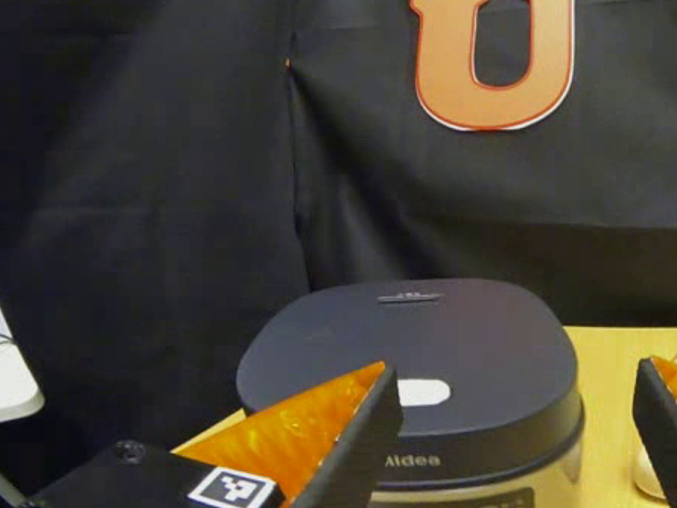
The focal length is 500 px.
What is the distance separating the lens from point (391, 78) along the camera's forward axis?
757 mm

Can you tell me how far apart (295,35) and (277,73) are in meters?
0.094

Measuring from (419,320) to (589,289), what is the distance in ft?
1.450

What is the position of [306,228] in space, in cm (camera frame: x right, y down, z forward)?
(-6.2, -5.2, 93.5)

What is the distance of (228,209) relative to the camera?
906mm

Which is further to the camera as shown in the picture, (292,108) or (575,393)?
(292,108)

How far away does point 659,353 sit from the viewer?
1.684ft

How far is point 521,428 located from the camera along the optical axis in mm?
203

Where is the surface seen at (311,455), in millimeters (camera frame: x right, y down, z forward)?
(-11, 54, 107)

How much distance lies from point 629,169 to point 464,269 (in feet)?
1.045

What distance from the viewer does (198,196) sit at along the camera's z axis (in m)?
0.889

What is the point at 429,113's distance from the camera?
0.721m

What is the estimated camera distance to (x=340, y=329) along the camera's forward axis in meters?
0.335

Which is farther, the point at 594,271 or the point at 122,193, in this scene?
the point at 122,193

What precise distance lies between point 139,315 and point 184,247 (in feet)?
0.614

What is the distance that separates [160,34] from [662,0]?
869 mm

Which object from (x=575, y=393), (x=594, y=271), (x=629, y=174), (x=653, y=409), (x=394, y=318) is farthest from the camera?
(x=594, y=271)

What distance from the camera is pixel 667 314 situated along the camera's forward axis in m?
0.586

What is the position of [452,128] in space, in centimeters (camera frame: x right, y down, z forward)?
(17.1, -21.8, 70.2)

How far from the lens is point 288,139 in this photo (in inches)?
35.90

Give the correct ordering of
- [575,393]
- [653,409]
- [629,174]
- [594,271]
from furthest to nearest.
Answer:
[594,271] > [629,174] > [575,393] > [653,409]

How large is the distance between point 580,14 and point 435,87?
0.262 meters

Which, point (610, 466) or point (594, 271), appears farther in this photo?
point (594, 271)
